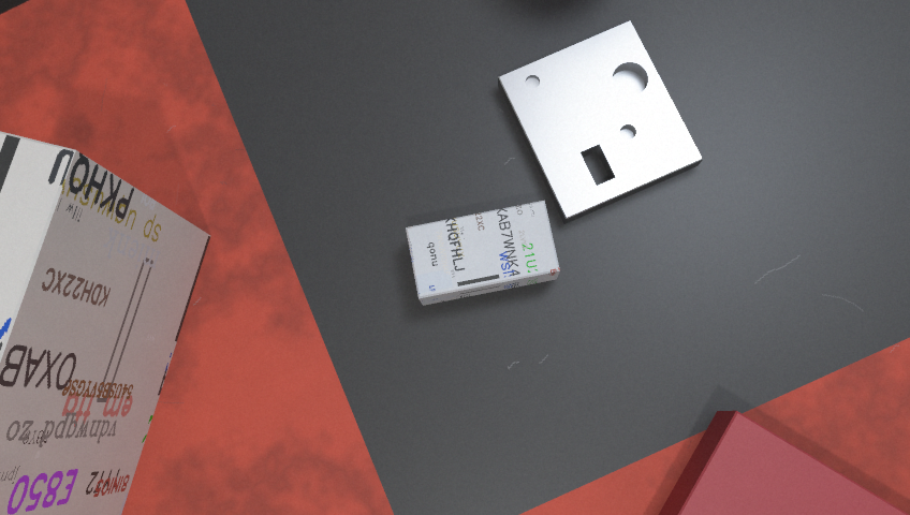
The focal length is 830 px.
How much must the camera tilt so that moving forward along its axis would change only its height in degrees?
11
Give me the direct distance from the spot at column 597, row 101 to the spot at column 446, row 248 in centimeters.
10.2
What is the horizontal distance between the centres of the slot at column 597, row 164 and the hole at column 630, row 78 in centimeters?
4.6
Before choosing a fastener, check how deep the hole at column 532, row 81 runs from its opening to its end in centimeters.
0.3
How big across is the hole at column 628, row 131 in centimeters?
0.8
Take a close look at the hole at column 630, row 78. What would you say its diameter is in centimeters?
1.7
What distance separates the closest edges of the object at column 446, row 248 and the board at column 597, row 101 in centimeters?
0.7
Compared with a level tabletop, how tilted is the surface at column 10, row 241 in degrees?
0
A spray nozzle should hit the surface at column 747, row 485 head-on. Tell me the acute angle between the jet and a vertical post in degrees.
0
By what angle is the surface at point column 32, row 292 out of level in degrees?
90
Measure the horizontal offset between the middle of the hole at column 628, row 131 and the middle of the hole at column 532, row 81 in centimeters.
5.1
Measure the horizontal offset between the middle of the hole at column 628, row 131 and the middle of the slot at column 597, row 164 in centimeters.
2.2
